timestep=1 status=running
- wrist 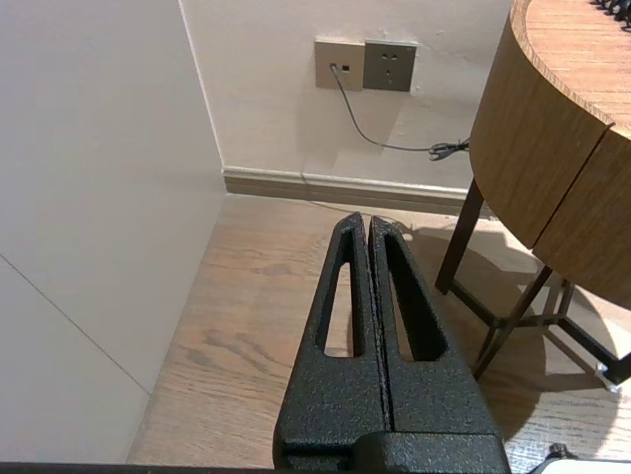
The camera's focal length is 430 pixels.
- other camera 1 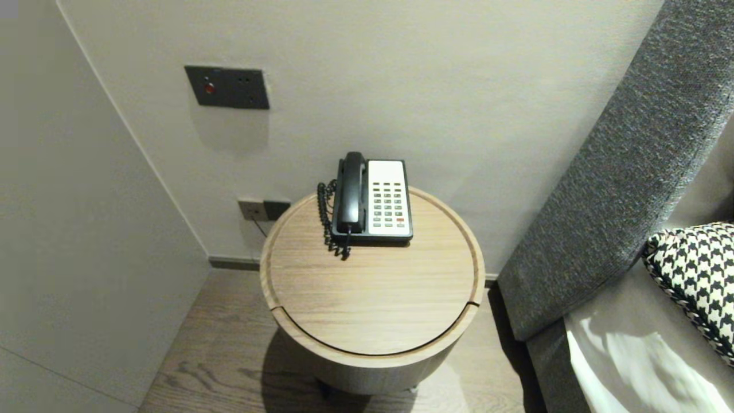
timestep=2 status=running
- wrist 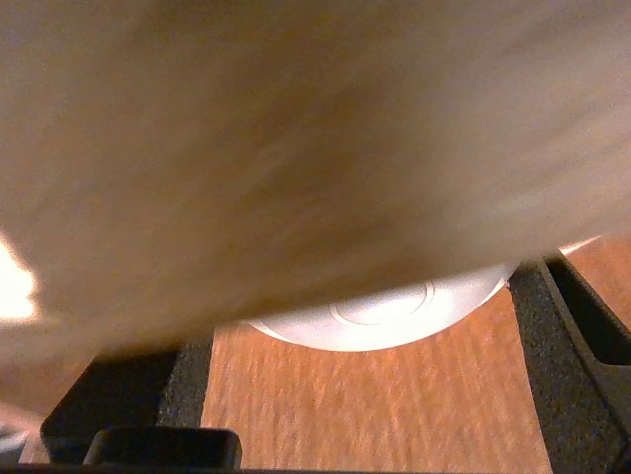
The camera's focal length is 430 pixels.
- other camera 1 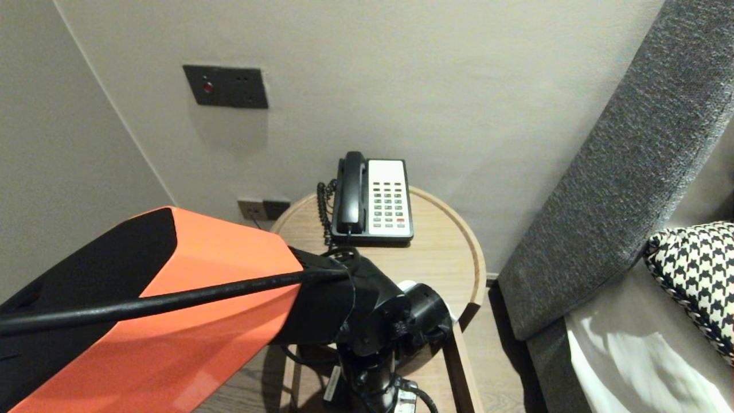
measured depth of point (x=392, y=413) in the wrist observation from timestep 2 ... 0.204 m
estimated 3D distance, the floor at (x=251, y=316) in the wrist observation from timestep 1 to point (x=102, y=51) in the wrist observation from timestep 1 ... 0.504 m
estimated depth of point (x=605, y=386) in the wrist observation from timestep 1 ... 0.732 m
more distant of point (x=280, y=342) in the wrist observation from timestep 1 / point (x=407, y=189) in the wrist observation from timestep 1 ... point (x=407, y=189) in the wrist observation from timestep 1
